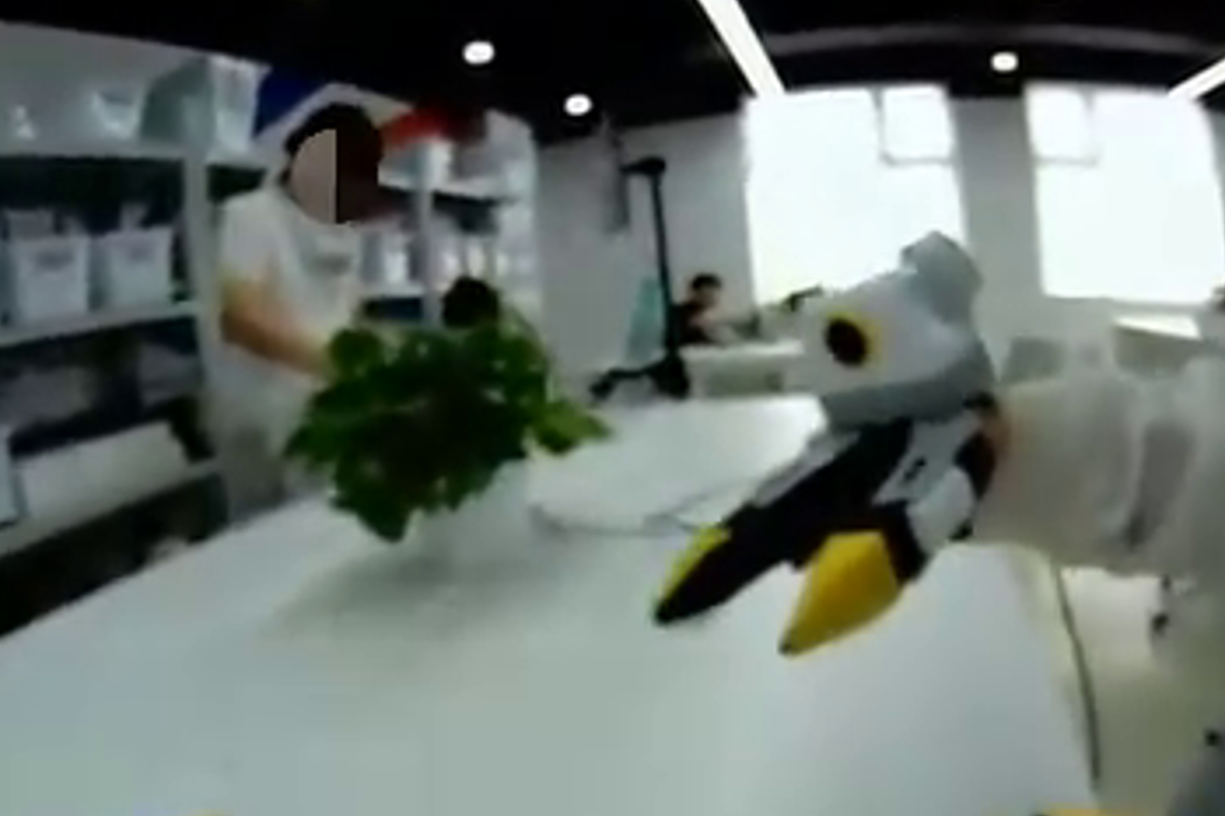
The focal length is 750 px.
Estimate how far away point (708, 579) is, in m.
0.302
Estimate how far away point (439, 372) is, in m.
0.783
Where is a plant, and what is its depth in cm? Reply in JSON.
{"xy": [418, 415], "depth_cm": 76.0}
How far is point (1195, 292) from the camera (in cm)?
420.5
